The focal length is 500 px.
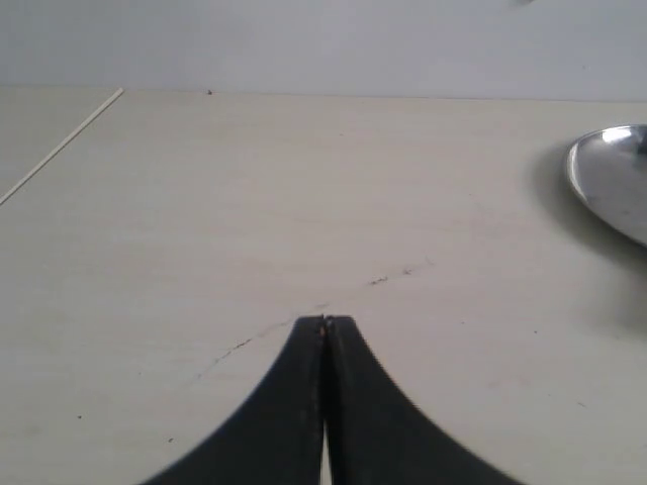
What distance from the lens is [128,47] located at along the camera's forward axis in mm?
682

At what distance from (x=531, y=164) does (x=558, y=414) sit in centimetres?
30.4

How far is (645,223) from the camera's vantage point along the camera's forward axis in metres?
0.43

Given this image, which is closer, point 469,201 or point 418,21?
point 469,201

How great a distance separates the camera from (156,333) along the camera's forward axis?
0.35m

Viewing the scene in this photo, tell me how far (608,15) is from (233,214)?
501 millimetres

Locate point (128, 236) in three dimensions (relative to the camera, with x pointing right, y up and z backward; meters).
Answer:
(-0.168, -0.015, -0.436)

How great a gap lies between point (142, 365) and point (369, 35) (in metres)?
0.49

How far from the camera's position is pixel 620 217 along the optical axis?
43.8 cm

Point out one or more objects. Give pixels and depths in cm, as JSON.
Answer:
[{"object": "plate", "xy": [612, 182], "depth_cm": 48.5}]

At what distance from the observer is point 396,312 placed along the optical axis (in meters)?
0.36

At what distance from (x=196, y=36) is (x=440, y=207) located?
0.41 metres

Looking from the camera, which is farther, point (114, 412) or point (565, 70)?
point (565, 70)

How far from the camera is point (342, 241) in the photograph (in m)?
0.42

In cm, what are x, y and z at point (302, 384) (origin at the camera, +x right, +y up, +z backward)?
(-0.3, -2.8, -8.5)

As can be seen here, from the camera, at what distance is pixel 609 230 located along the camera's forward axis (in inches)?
16.98

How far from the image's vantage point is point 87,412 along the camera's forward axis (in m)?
0.30

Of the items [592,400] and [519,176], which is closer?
[592,400]
